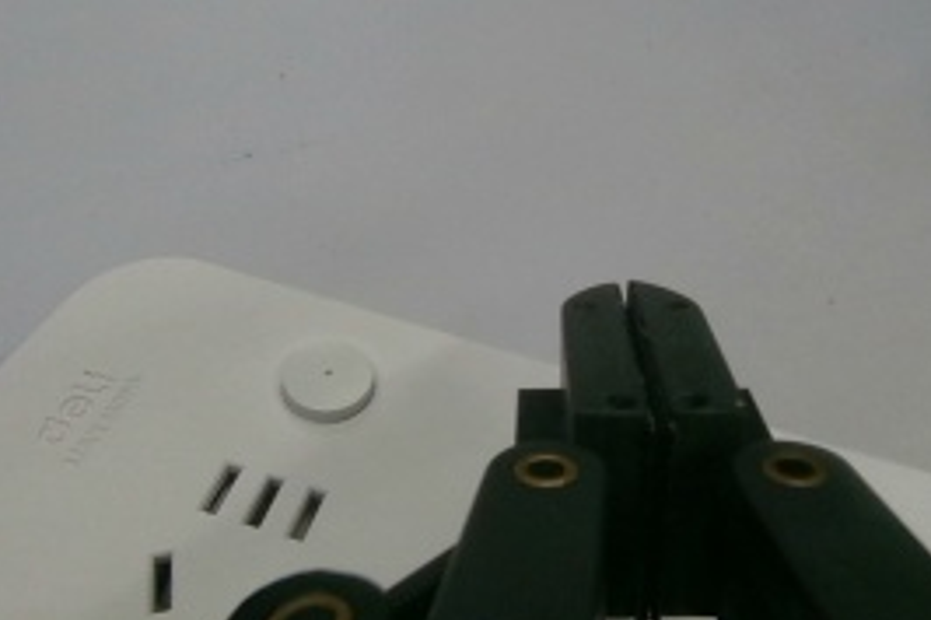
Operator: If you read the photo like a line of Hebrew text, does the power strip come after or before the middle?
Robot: after
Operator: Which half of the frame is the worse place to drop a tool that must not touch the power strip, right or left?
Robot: left
